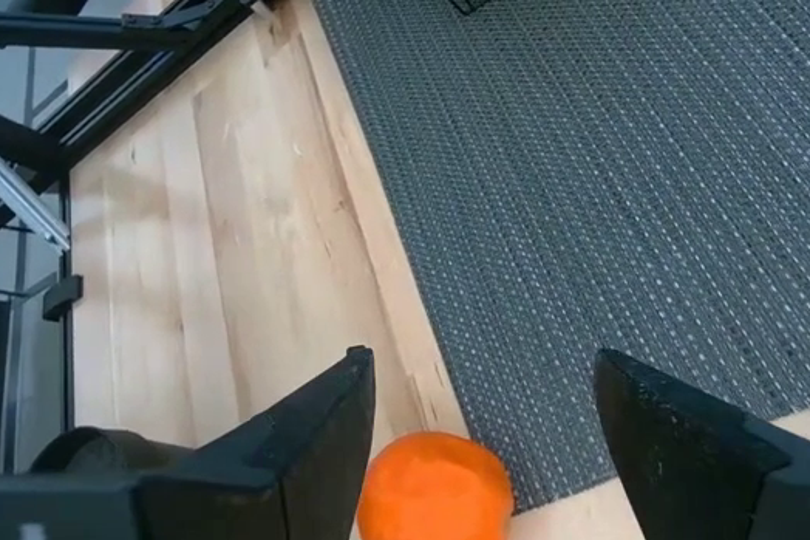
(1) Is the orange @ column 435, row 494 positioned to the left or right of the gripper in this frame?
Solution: left
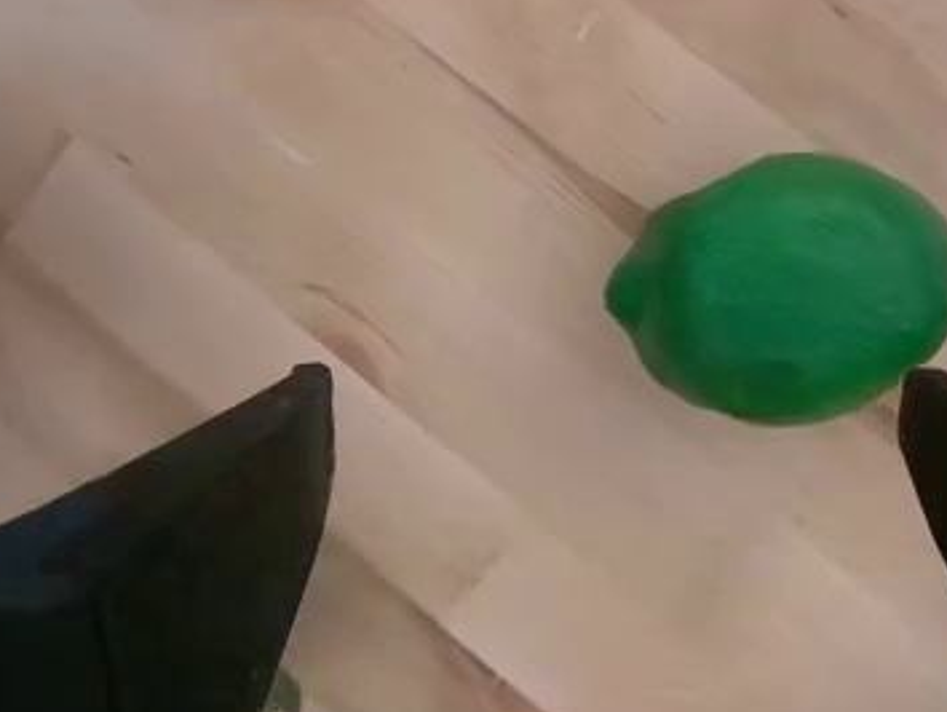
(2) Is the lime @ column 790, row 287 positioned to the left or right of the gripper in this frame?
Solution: right
